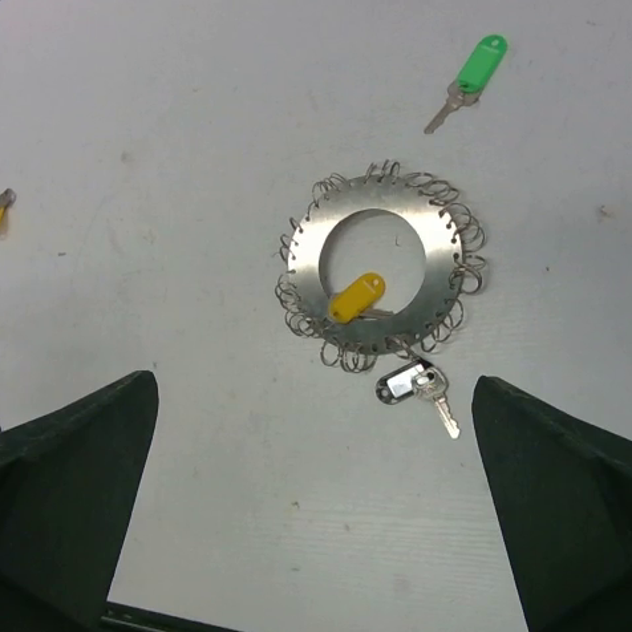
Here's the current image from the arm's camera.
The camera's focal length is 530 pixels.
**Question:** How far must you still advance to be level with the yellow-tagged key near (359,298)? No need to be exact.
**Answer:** 193mm

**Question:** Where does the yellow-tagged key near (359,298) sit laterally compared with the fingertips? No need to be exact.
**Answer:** 29mm to the right

